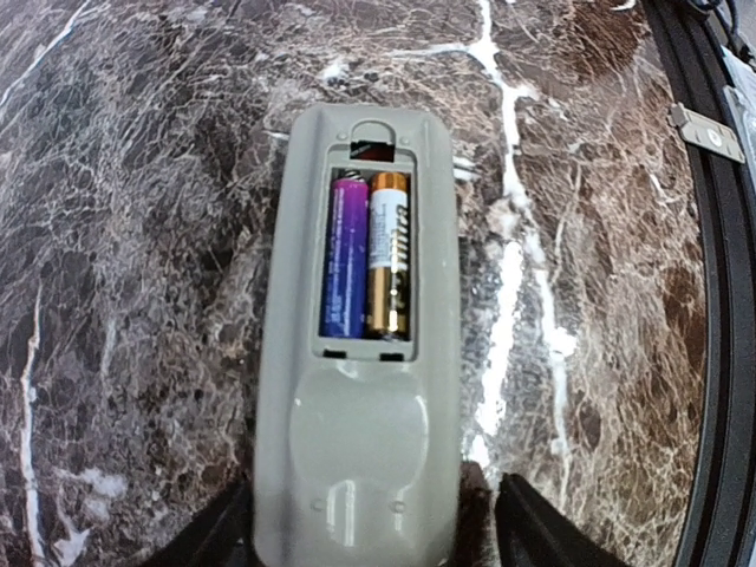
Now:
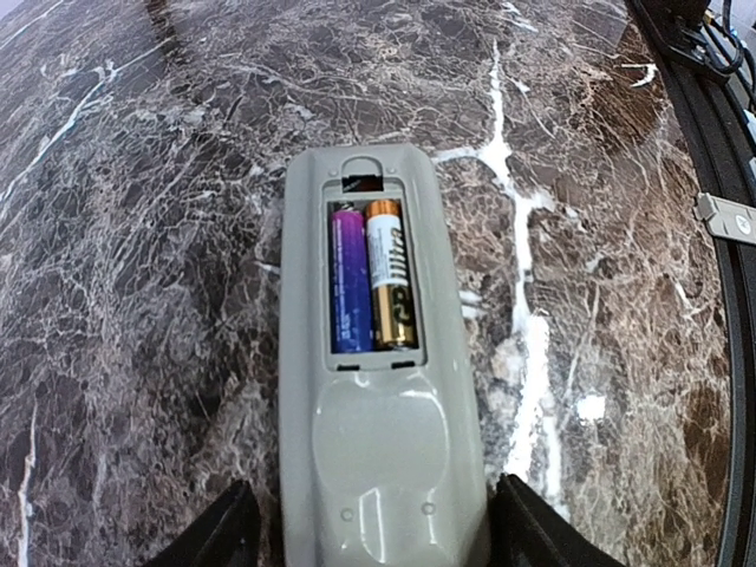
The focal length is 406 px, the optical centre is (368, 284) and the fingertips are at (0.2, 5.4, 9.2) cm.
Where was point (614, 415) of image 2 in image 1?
[600, 276]
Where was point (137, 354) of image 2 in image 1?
[148, 220]
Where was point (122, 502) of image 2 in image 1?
[131, 367]
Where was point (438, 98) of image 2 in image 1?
[430, 3]
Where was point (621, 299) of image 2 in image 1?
[601, 179]
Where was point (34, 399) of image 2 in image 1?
[39, 280]
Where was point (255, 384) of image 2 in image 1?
[267, 236]
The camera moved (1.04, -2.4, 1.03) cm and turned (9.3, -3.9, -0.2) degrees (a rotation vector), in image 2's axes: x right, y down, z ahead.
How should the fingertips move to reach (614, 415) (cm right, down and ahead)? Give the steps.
Match in image 1: (600, 276)
Lens distortion: too large to triangulate
Depth ≈ 10.7 cm
Right of the camera ≈ 7.8 cm
Down from the camera ≈ 4.1 cm
From the fingertips = (right, down, depth) - fingertips = (7.8, 4.1, 10.7) - (0.2, 5.4, 9.2) = (7.6, -1.3, 1.5) cm
Between the fingers? no
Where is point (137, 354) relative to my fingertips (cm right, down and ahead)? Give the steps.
Match in image 1: (148, 220)
Lens distortion: too large to triangulate
Depth ≈ 11.4 cm
Right of the camera ≈ -7.4 cm
Down from the camera ≈ 2.2 cm
From the fingertips = (right, down, depth) - fingertips = (-7.4, 2.2, 11.4) - (0.2, 5.4, 9.2) = (-7.6, -3.2, 2.2) cm
Between the fingers? no
